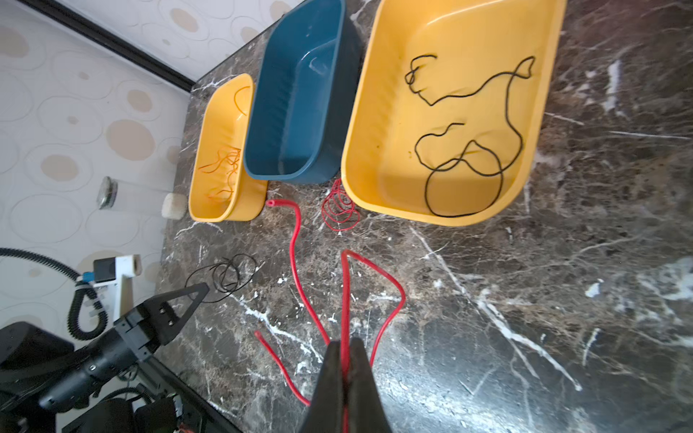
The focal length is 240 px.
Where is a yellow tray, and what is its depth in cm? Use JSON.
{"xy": [480, 36], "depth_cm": 25.6}
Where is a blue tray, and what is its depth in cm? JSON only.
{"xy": [309, 71], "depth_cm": 41.5}
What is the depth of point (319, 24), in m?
0.366
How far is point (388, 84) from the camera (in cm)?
28.7
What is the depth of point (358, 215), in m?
0.308
